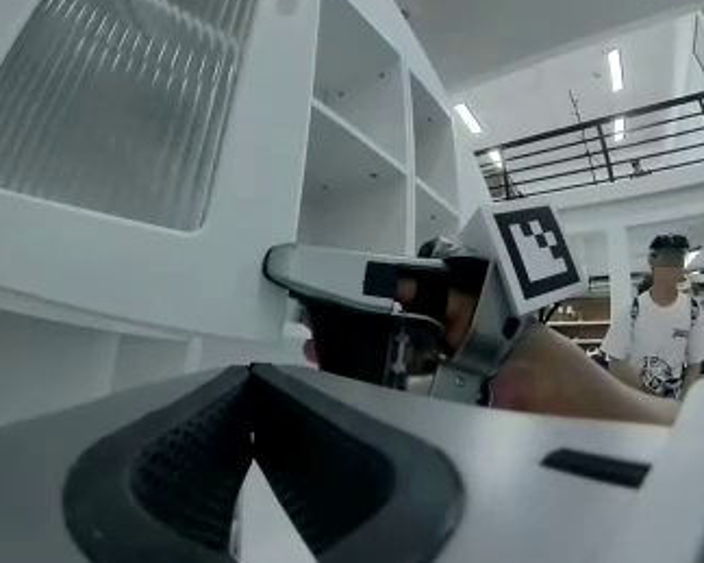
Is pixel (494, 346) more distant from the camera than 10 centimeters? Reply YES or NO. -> YES
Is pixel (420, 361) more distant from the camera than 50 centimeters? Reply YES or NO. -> NO
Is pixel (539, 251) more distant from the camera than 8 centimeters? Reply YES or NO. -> YES
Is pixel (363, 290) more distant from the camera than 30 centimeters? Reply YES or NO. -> NO
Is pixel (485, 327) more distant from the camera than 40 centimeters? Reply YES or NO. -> NO
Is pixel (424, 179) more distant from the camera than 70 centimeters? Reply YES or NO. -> YES
